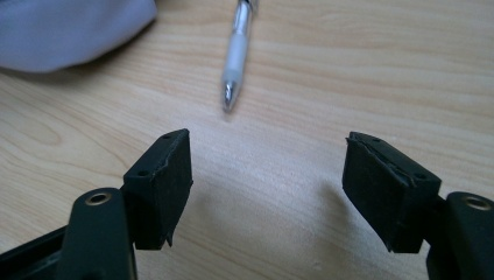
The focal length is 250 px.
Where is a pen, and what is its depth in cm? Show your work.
Pixel: (235, 57)
Opposite edges: (227, 53), (245, 57)
Size in the image = √((245 - 227)² + (57 - 53)²) = 18 px
Real size ≈ 1.1 cm
Depth = focal length · real size / size in the image = 250 · 1.1 / 18 = 15.3 cm
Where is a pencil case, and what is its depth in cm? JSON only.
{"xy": [64, 29], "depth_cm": 12.7}
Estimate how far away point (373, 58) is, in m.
0.155
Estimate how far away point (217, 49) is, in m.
0.163
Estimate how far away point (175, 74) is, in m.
0.153
